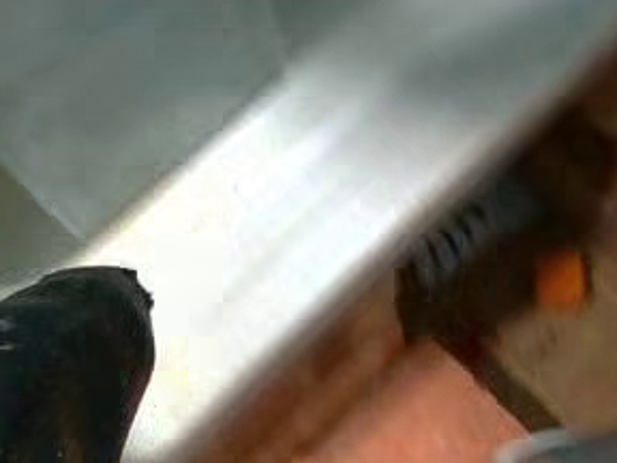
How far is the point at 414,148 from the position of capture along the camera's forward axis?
33.8 cm

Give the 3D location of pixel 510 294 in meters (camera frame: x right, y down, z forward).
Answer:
(0.134, 0.042, 0.563)

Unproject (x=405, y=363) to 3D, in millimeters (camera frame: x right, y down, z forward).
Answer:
(56, 75, 490)

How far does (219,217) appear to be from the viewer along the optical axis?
331mm

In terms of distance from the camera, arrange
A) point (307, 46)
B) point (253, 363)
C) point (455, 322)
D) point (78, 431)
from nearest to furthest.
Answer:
1. point (78, 431)
2. point (253, 363)
3. point (307, 46)
4. point (455, 322)

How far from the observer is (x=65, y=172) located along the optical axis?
30.5 cm

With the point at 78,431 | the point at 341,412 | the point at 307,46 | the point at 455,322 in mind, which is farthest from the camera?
the point at 455,322

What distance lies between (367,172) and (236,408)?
101 millimetres

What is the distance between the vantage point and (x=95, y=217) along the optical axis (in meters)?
0.328

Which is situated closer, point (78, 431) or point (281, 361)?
point (78, 431)

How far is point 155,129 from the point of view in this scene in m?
0.326

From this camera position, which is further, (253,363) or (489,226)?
(489,226)

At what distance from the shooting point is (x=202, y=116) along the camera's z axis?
340 millimetres

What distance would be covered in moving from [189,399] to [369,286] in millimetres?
80

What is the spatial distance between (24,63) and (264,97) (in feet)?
0.360

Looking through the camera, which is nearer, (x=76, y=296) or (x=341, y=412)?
(x=76, y=296)

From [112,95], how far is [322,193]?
8.5cm

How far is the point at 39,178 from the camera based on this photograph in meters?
0.298

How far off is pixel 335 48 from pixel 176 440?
0.552 feet

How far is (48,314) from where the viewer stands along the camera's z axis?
0.084 m

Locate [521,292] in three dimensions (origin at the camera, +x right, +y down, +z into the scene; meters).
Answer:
(0.141, 0.040, 0.562)

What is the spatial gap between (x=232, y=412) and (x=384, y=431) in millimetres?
182

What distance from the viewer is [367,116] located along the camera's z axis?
34.5 centimetres
